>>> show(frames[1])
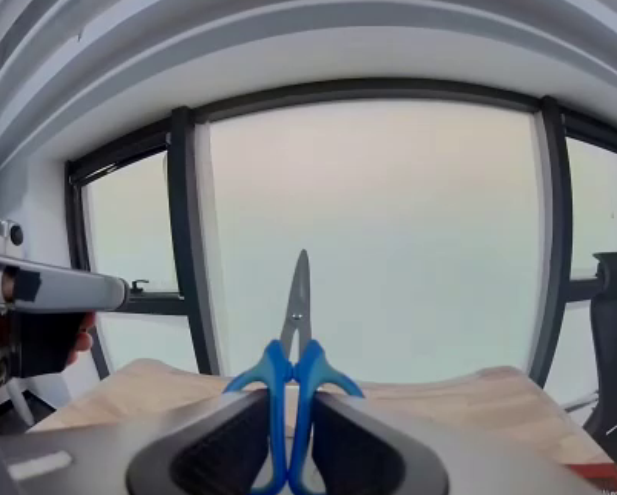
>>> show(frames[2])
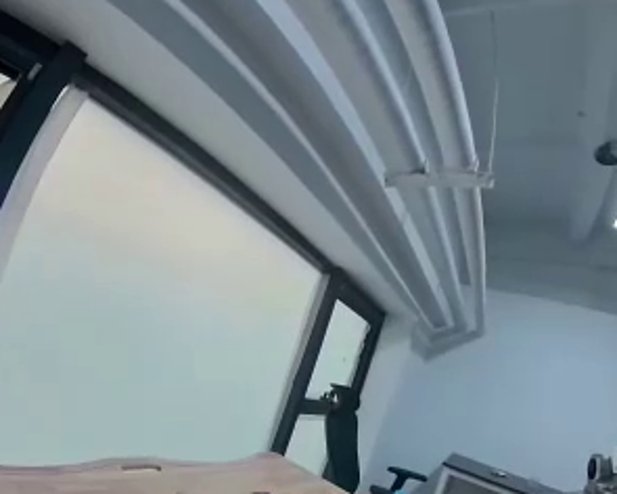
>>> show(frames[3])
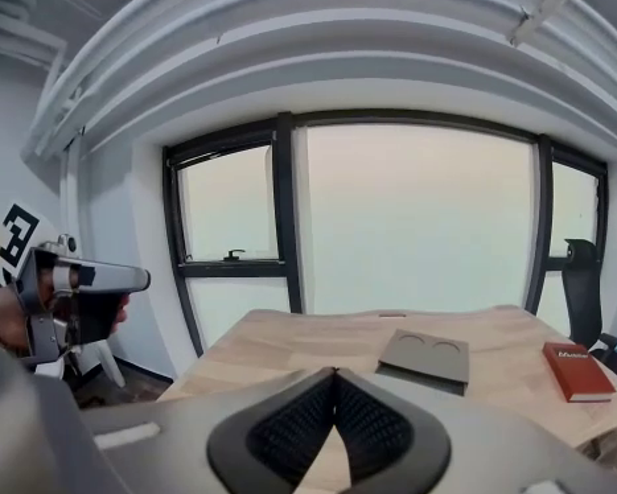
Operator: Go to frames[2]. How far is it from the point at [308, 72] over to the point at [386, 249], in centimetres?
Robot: 114.4
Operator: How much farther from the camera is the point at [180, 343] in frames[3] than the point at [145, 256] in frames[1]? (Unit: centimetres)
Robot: 25.5
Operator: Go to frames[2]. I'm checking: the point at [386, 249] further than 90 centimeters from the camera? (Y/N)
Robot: Y
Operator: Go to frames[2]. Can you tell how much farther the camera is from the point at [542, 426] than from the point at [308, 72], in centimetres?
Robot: 133.9
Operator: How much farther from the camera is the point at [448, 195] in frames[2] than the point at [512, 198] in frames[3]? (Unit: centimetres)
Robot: 63.3
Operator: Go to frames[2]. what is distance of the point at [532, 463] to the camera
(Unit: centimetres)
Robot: 224.1
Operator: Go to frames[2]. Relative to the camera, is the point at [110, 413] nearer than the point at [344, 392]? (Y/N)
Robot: Y
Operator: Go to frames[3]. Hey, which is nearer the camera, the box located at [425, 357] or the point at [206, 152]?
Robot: box located at [425, 357]
